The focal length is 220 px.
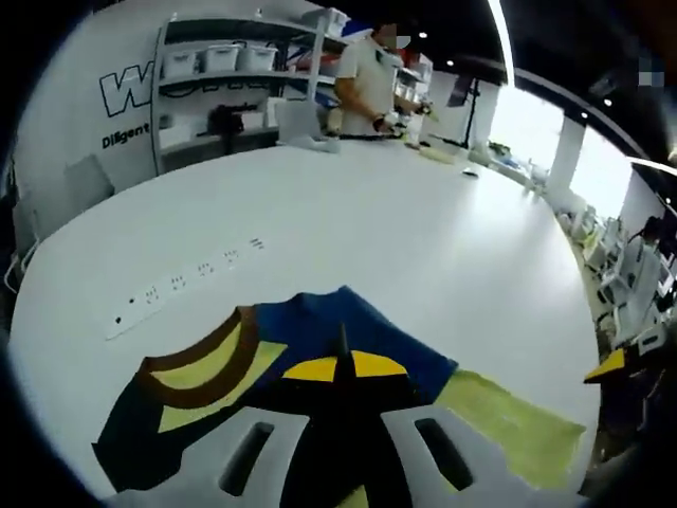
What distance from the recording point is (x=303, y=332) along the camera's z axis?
195 millimetres

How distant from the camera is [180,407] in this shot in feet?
0.370

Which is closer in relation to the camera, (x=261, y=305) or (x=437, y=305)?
(x=261, y=305)

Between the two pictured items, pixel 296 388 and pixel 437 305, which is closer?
pixel 296 388

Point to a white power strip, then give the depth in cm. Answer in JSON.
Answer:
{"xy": [185, 284], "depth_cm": 22.4}

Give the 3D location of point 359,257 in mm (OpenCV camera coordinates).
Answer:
(21, 5, 304)

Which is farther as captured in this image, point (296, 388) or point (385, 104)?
point (385, 104)

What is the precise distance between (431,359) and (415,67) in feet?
15.619

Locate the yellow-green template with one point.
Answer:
(508, 418)

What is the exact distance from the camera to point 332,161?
0.701 meters

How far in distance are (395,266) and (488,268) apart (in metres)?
0.175

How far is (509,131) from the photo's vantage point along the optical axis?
3.450m

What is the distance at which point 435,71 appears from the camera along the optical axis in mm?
3952

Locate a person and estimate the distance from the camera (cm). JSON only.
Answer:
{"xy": [370, 79], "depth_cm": 100.8}

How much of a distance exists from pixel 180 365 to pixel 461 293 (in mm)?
332

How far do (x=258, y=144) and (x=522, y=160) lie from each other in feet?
17.058

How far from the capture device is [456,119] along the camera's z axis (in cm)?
384.2

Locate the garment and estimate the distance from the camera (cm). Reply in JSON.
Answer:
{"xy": [317, 339], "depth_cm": 19.1}

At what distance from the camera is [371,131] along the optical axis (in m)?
1.168

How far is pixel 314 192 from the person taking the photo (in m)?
0.470

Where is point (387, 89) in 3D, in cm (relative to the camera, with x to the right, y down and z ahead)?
(26.9, -100.5, 108.8)
